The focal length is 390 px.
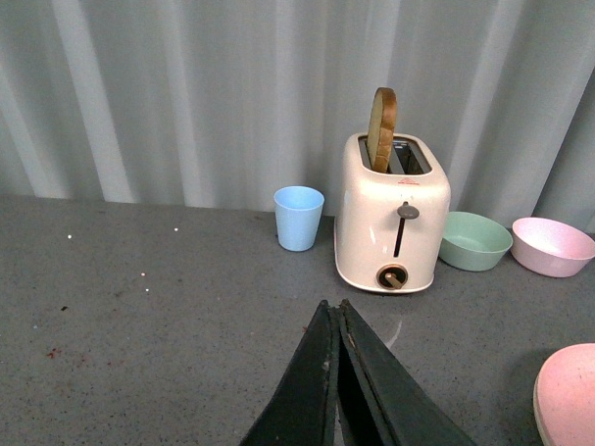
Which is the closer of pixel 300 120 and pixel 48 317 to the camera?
pixel 48 317

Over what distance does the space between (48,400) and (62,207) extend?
0.445 meters

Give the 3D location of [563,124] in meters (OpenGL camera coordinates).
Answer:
(0.400, 0.147, -0.591)

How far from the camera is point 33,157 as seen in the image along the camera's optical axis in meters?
0.696

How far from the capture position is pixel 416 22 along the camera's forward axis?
1.893 ft

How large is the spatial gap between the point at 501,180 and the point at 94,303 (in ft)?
2.173

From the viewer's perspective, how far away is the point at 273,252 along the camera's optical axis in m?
0.618

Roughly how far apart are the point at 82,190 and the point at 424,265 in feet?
2.162

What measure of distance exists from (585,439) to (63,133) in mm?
857

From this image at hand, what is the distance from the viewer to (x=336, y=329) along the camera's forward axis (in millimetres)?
84

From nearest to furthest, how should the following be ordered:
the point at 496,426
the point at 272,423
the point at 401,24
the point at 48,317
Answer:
the point at 272,423 < the point at 496,426 < the point at 48,317 < the point at 401,24

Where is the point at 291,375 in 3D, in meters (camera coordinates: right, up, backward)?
(-0.001, -0.028, -0.070)

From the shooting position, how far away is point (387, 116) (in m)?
0.499

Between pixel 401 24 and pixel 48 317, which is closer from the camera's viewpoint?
pixel 48 317

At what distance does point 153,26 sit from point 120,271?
366 millimetres

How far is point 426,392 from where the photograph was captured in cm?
40.4

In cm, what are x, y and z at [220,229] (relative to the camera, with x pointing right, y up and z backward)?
(-13.3, -1.2, -67.2)

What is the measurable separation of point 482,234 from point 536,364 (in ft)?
0.866

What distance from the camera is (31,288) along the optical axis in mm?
519

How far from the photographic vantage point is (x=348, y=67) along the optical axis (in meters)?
0.614

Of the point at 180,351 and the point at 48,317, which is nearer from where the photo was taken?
the point at 180,351

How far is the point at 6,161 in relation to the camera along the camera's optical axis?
73.5cm

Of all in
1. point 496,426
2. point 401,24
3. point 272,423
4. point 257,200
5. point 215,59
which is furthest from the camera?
point 257,200
